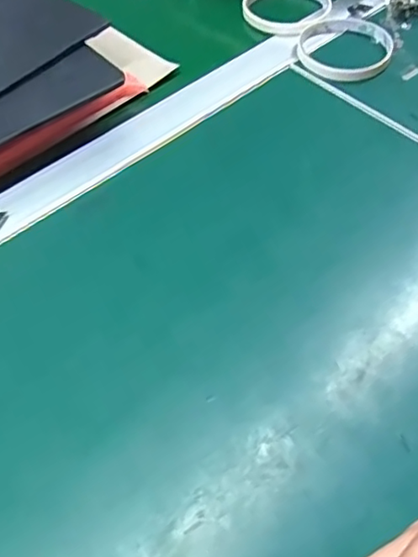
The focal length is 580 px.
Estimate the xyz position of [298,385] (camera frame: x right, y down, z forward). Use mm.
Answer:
(52, 62, 337)

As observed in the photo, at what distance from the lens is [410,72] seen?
0.500 m

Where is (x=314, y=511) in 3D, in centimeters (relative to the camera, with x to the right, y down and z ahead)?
(5.4, 11.8, 29.4)

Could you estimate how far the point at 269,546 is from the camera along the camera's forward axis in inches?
11.15

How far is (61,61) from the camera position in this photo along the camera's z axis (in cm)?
45.6

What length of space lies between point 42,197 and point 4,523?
22.1 centimetres

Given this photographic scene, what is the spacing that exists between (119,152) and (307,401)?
23.2 centimetres

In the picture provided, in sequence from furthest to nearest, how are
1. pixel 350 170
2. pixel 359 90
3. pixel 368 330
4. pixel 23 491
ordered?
1. pixel 359 90
2. pixel 350 170
3. pixel 368 330
4. pixel 23 491

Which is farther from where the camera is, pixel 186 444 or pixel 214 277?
pixel 214 277

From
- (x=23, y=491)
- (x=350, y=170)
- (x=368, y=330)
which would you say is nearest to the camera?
(x=23, y=491)

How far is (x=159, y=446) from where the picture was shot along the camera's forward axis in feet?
1.051

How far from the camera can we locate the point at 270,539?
0.936 ft

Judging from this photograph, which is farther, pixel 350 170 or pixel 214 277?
pixel 350 170

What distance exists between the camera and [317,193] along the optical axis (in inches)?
16.80

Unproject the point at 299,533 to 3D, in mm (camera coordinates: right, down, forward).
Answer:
(45, 126, 287)

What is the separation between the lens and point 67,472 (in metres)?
0.313

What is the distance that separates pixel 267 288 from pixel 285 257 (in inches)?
1.09

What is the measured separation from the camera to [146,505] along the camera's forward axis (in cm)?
29.9

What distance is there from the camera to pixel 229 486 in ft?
0.996

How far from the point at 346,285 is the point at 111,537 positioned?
0.209 meters

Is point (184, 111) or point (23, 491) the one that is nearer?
point (23, 491)

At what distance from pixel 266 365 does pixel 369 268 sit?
0.339 feet

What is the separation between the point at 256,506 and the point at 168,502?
45 millimetres
